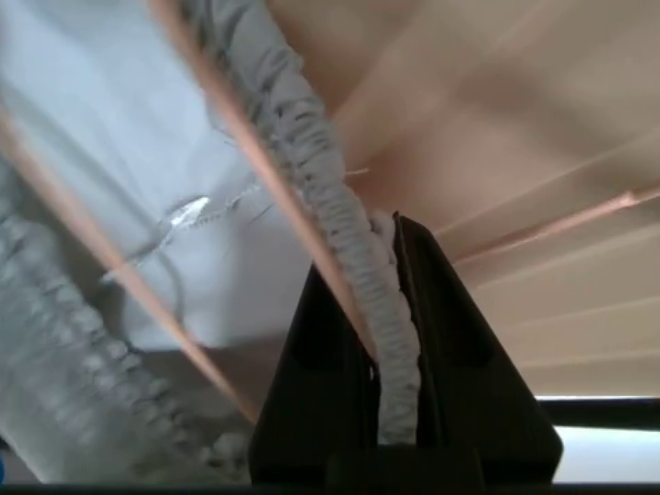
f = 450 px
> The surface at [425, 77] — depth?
0.392 meters.
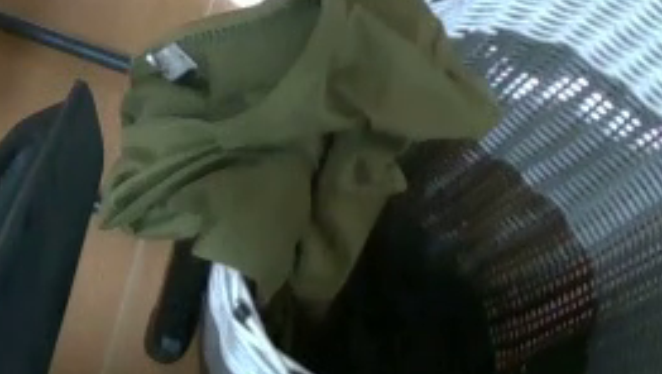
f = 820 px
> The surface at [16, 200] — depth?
0.112 meters.
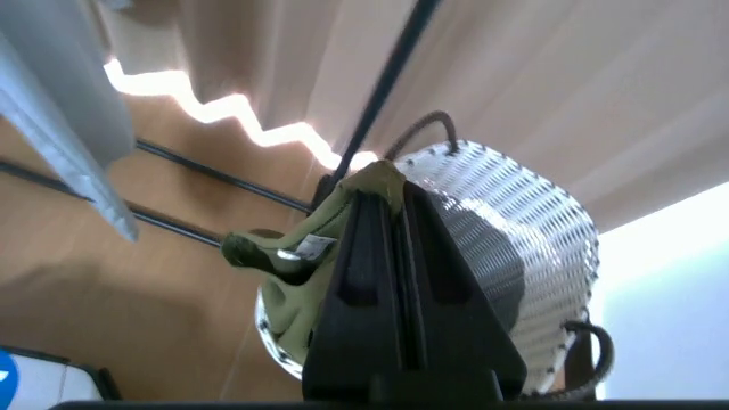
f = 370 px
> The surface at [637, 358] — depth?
0.860 meters.
